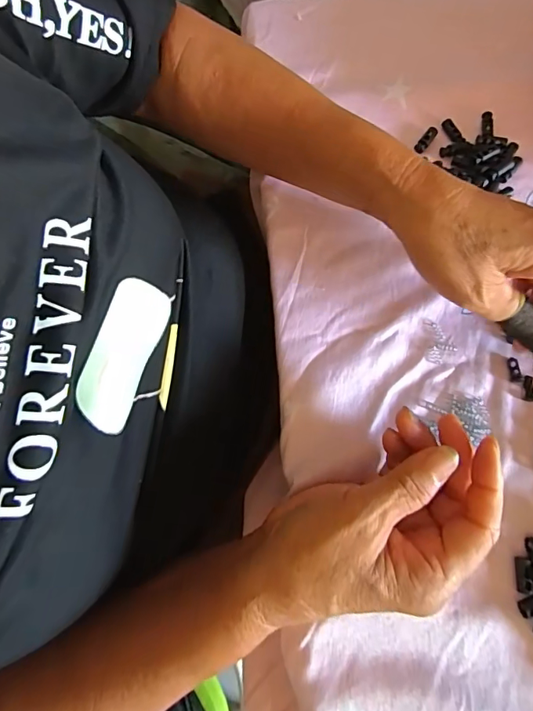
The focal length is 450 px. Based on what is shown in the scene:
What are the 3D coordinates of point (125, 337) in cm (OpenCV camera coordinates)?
(-7.5, -1.3, 24.4)

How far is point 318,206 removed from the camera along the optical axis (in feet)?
1.12

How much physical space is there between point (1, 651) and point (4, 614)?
3.6 cm

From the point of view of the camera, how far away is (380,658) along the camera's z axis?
10.94 inches

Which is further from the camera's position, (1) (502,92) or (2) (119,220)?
(1) (502,92)

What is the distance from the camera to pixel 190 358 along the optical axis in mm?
296

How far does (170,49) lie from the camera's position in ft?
0.87

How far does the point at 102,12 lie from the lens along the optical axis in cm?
22.5

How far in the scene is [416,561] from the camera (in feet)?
0.75

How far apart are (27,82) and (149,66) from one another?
0.11 m

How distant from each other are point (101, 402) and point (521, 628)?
0.875 feet

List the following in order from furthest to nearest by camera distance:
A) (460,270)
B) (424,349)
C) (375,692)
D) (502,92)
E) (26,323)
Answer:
(502,92) → (424,349) → (375,692) → (460,270) → (26,323)

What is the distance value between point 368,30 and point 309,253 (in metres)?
0.24

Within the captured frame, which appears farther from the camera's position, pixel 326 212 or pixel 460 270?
pixel 326 212

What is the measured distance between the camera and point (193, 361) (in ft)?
0.98

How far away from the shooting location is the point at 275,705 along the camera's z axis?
34.5cm

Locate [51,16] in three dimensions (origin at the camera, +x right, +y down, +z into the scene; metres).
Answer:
(-0.106, -0.169, 0.203)

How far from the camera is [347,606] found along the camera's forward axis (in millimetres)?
232

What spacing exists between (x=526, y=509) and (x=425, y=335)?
0.12 metres

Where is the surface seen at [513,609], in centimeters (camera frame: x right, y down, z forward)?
(14.4, 14.3, 27.8)

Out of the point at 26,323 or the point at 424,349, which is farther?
the point at 424,349

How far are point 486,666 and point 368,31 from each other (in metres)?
0.49

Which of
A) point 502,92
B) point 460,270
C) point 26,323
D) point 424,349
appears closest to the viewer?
point 26,323
